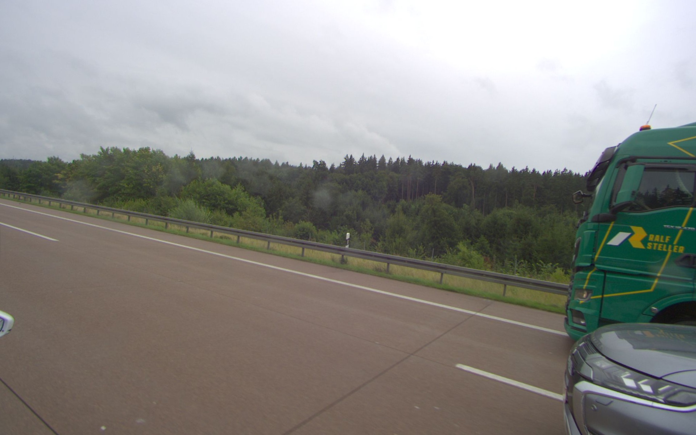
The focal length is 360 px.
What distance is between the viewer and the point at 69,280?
20.2ft

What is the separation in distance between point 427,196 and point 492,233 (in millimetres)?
17320

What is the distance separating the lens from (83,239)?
11669 mm

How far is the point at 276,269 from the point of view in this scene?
1081 cm

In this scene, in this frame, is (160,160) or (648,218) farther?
(160,160)

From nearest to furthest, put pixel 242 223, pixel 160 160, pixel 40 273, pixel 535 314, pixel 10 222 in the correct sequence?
pixel 40 273, pixel 535 314, pixel 10 222, pixel 242 223, pixel 160 160

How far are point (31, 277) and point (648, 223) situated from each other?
9.60 metres

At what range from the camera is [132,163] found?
73.5 m

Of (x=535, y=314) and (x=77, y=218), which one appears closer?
(x=535, y=314)

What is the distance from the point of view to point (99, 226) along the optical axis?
1751cm

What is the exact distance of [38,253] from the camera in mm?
8091

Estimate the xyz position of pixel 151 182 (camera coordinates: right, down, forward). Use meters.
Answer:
(-39.53, -8.50, 71.44)

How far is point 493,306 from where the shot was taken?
30.8ft

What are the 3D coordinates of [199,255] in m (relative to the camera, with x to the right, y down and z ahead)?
(-4.84, 0.88, 11.53)

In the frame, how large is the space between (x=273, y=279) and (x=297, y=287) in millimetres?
982

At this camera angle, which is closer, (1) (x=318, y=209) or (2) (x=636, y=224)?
(2) (x=636, y=224)

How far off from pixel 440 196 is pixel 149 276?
228ft

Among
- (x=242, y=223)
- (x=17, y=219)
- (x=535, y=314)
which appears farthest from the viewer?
(x=242, y=223)

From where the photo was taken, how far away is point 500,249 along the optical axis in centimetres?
7732

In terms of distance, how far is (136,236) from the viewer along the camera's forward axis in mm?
14784

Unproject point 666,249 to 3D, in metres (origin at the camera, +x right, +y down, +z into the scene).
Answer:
(4.35, 0.29, 4.92)

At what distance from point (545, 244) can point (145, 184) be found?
7394 cm

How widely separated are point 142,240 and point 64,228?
3386 millimetres
